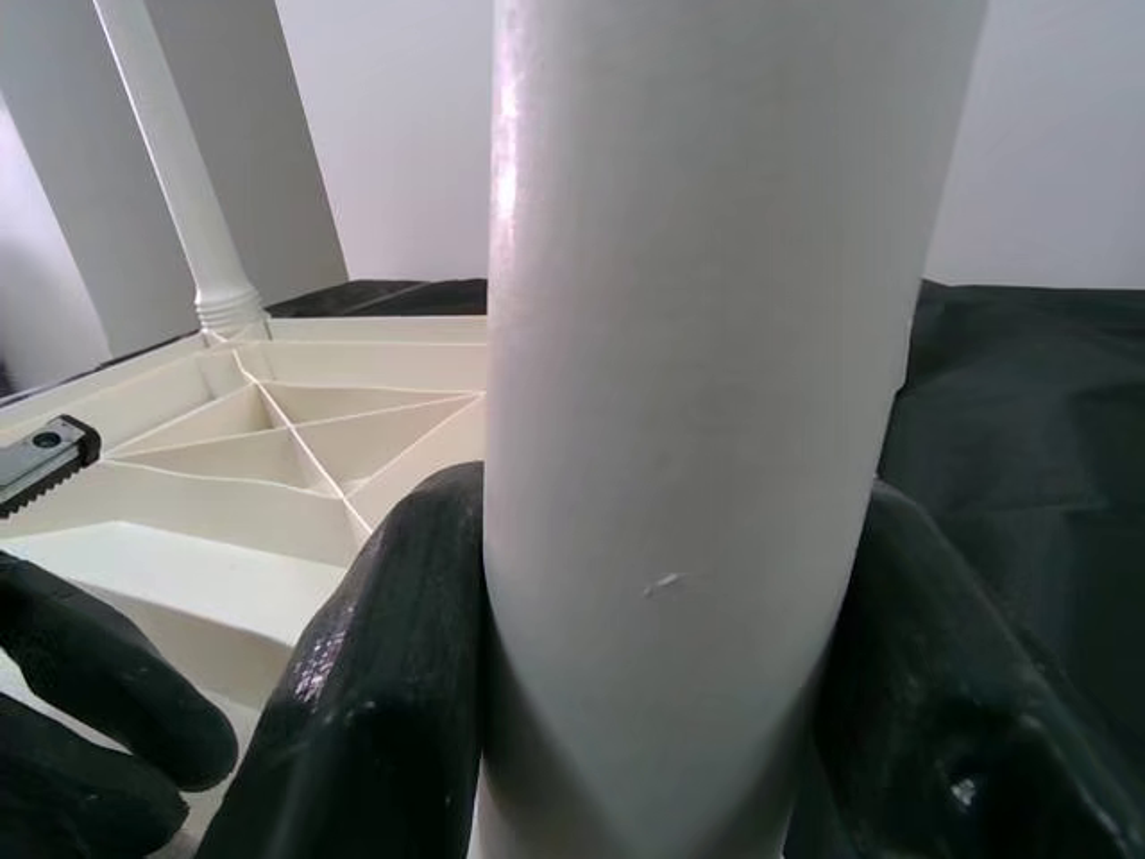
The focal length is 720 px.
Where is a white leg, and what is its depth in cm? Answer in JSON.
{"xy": [718, 170], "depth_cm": 5.1}
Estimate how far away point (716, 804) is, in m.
0.065
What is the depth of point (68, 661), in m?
0.170
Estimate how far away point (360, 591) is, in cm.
6.3
